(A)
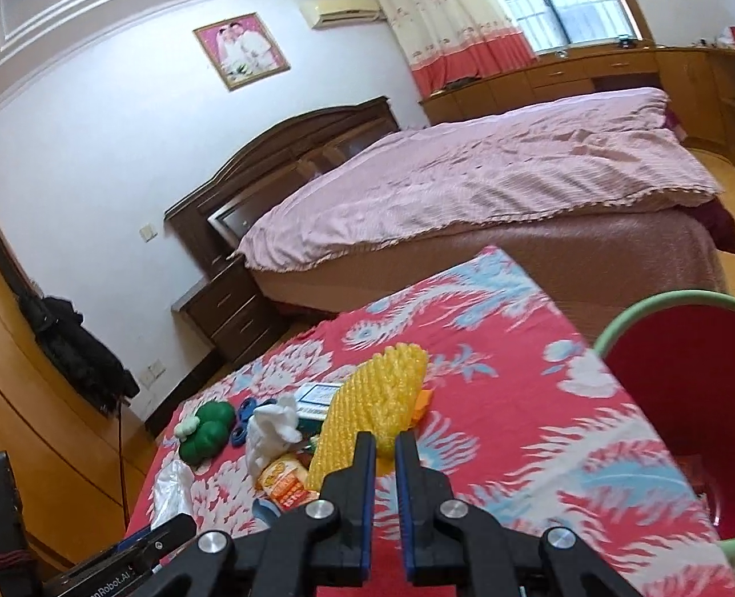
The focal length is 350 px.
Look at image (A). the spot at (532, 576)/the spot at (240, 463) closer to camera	the spot at (532, 576)
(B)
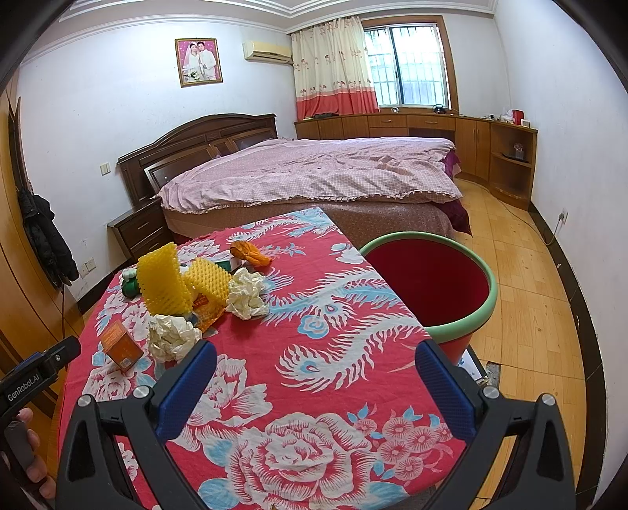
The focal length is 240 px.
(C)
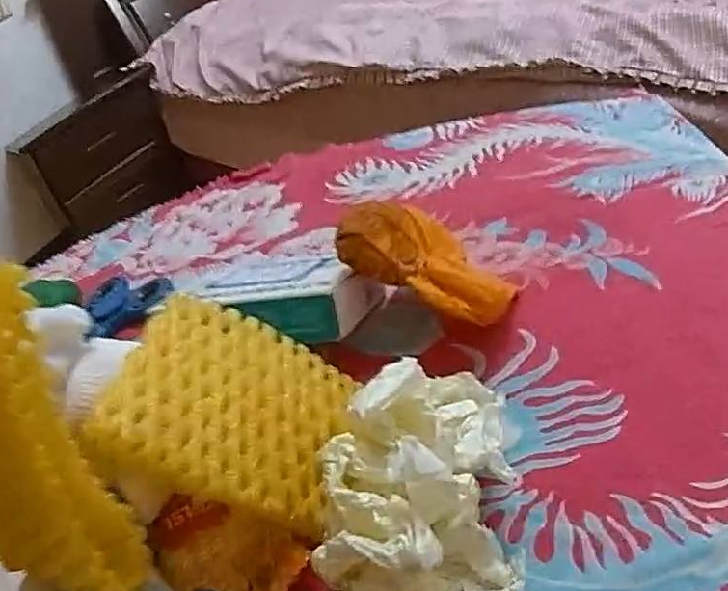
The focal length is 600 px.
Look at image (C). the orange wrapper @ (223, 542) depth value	150 millimeters
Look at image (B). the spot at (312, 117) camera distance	3033 millimeters
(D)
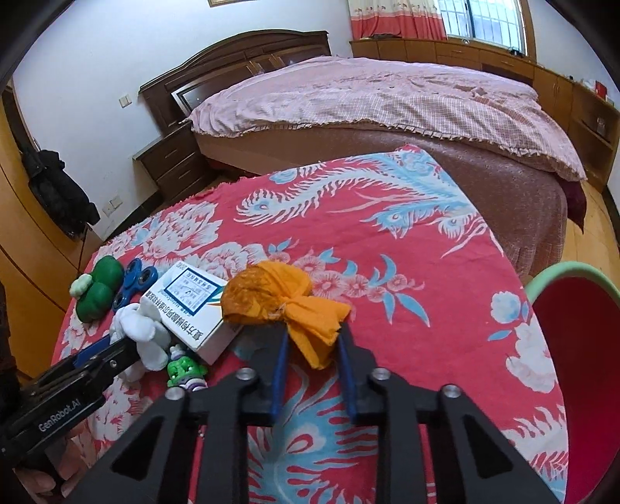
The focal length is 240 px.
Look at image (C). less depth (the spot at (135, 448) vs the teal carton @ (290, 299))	the spot at (135, 448)
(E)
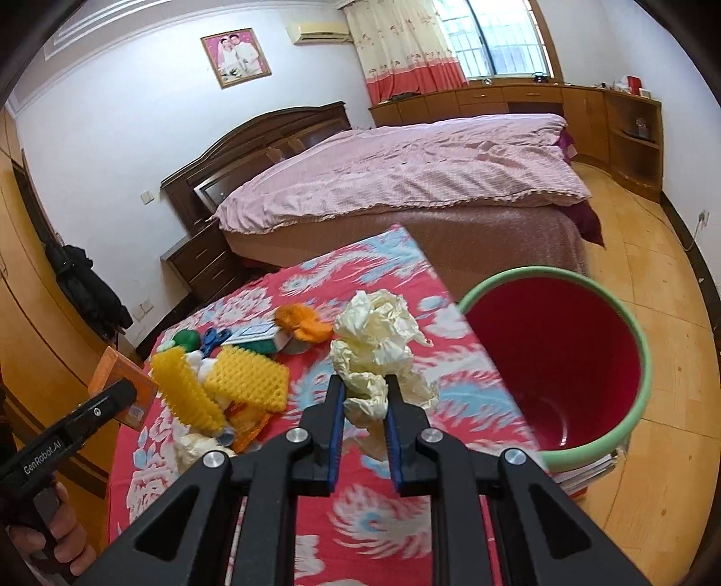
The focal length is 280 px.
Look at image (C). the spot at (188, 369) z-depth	148 millimeters
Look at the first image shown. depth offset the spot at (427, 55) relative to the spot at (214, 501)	2562 millimeters
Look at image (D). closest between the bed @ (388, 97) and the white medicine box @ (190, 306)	the white medicine box
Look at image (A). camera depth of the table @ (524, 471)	179 millimeters
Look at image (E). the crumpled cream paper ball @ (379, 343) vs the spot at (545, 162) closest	the crumpled cream paper ball @ (379, 343)
